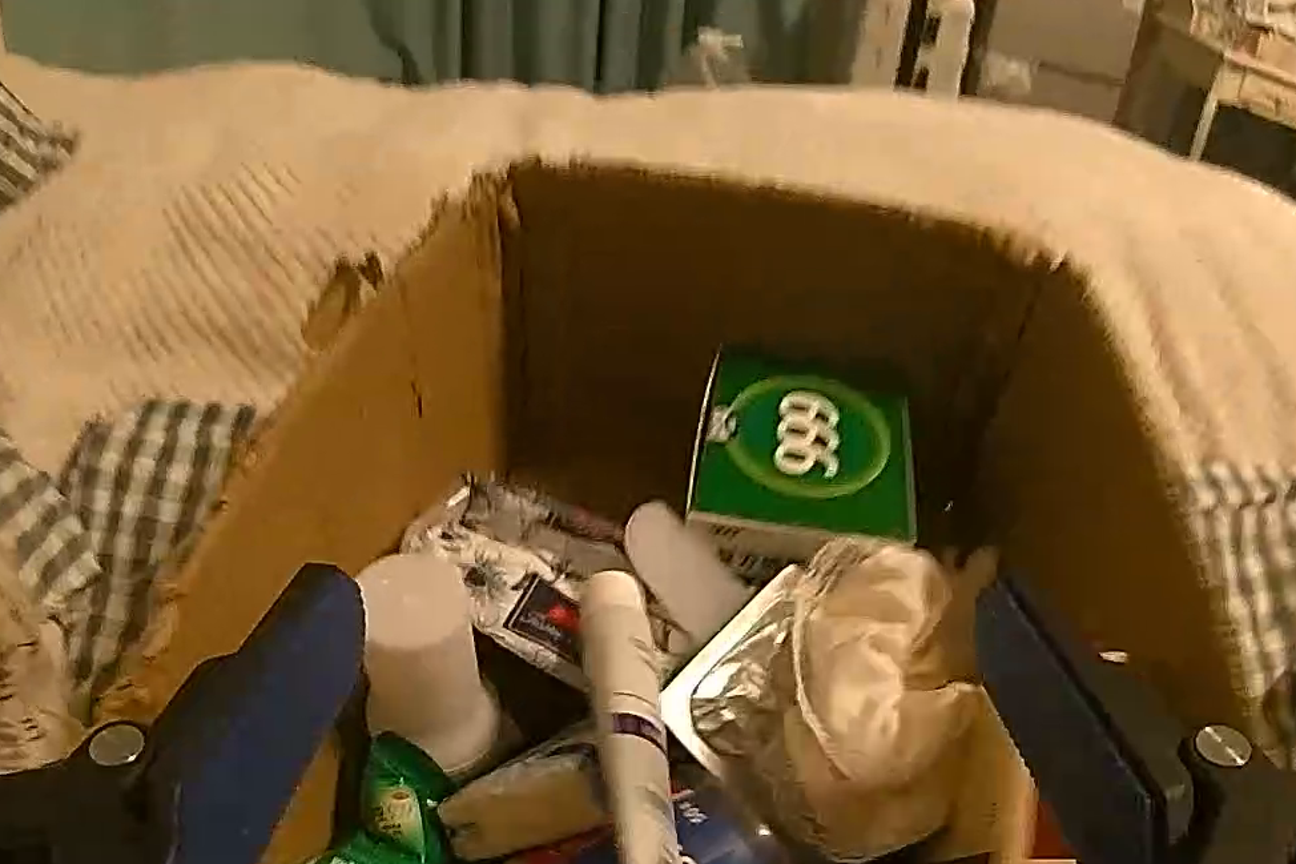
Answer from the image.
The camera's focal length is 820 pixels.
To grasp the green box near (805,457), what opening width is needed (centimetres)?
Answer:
7.6 centimetres
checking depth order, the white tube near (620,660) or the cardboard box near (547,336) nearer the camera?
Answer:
the white tube
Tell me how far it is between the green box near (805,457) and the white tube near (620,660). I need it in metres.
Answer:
0.101 metres
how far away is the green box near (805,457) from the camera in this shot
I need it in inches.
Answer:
10.8 inches
